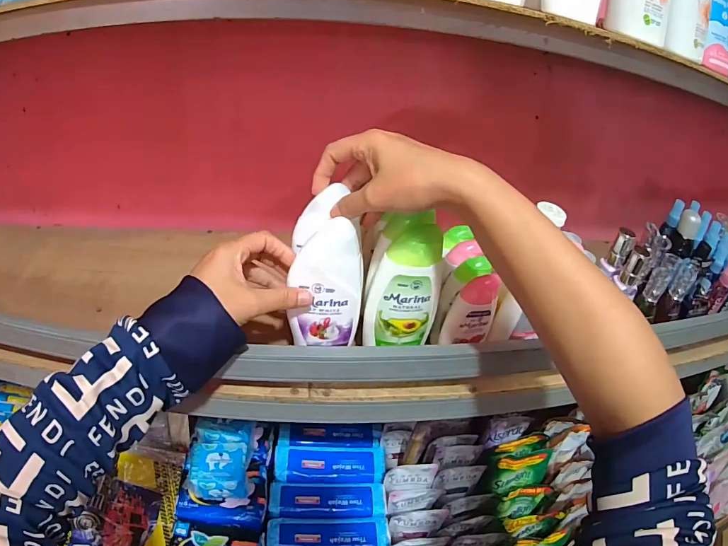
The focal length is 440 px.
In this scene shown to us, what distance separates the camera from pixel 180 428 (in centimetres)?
73.2

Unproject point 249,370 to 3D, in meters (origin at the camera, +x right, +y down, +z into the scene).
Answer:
(-0.097, 0.086, 0.362)

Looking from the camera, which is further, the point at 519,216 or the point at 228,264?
the point at 228,264

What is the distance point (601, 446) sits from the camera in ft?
0.769

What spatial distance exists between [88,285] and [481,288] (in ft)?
1.557

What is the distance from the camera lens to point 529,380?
0.440m

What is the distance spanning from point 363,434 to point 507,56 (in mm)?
662

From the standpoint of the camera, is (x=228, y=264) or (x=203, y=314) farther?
(x=228, y=264)

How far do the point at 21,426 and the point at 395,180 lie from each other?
1.024 feet

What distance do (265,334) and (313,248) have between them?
0.532 ft

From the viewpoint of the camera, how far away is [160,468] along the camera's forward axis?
684 millimetres

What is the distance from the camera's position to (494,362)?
40.2cm

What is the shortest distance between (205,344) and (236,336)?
0.027m

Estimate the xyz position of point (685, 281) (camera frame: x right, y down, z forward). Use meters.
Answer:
(0.420, 0.025, 0.449)

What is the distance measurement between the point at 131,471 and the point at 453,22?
2.708 feet

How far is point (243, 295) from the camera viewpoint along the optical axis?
1.077 feet

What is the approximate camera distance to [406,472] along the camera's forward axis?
0.671m

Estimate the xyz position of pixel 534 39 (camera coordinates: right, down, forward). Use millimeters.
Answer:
(158, -198, 322)

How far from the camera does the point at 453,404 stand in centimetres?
42.3

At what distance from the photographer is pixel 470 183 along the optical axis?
0.929 feet
